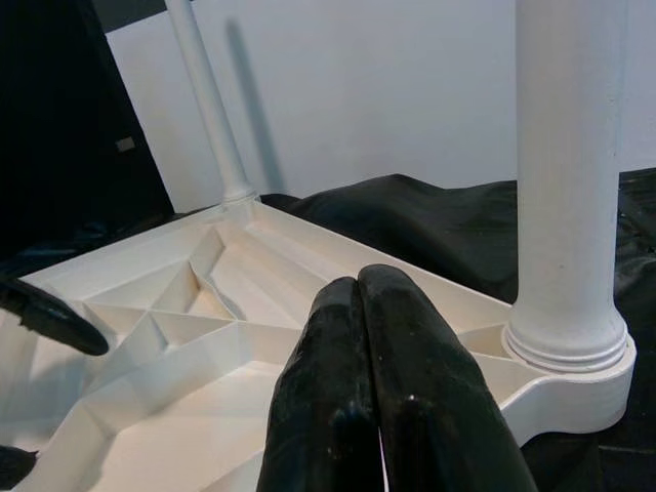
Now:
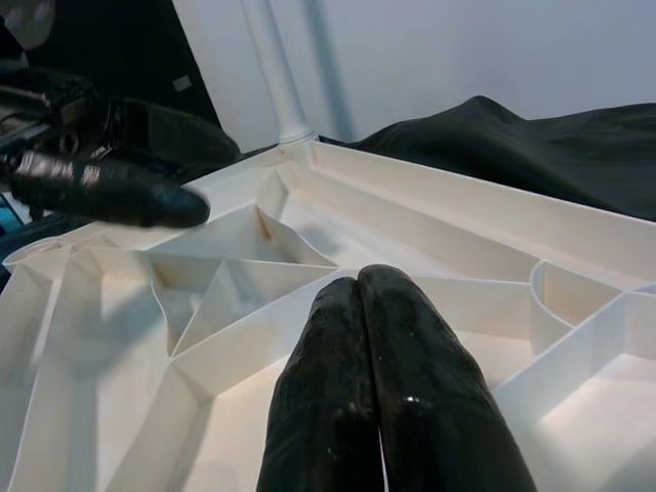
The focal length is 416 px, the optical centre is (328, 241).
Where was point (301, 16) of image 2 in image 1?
[244, 87]
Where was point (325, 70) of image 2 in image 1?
[267, 135]
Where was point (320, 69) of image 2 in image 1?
[262, 134]
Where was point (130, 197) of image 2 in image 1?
moved
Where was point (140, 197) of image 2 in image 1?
moved
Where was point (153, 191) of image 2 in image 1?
moved
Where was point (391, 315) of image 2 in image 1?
on the gripper
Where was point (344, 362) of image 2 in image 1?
on the gripper
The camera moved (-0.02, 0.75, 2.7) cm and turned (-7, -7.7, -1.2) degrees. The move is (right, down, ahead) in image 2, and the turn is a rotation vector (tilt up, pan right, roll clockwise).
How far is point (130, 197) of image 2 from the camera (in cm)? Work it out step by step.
In image 1: it moved, so can't triangulate
Depth ≈ 14.3 cm
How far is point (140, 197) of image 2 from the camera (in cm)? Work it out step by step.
In image 1: it moved, so can't triangulate
Depth ≈ 14.4 cm
